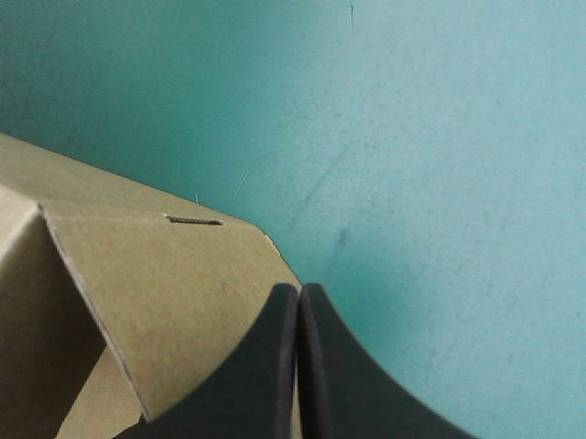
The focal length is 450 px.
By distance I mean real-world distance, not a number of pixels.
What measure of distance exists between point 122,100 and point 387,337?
225 millimetres

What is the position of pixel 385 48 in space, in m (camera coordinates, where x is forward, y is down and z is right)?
(0.274, -0.091, 0.057)

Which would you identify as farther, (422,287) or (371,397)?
(422,287)

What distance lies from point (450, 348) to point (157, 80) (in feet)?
0.796

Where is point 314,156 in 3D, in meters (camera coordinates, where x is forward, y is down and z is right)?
(0.275, -0.025, 0.014)

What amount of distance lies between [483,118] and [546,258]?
0.277 feet

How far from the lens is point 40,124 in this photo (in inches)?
12.20

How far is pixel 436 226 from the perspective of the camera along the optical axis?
0.259 metres

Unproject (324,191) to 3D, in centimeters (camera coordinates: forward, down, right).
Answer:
(27.2, -0.4, 2.0)

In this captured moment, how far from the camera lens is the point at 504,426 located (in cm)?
24.4

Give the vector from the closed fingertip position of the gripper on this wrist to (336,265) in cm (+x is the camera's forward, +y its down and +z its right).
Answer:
(14.5, 0.8, 2.5)

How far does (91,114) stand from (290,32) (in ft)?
0.470

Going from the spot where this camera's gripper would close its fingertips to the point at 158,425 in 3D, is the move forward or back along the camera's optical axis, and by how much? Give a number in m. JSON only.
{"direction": "back", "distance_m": 0.062}

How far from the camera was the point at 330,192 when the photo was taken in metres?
0.272

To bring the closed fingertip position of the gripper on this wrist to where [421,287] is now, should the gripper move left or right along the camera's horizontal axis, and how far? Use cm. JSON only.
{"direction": "right", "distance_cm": 7.2}

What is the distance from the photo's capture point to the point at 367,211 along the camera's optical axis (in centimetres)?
26.7

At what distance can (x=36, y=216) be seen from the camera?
99 millimetres

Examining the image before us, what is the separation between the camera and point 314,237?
0.888 feet

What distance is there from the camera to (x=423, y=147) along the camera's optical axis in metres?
0.265

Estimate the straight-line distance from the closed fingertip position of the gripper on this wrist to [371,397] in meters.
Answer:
0.053

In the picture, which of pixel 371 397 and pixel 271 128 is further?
pixel 271 128

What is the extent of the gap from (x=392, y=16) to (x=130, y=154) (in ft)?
0.611

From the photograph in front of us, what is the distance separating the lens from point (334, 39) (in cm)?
28.0

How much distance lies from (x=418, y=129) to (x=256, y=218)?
0.110 meters

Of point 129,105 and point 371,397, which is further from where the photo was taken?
point 129,105
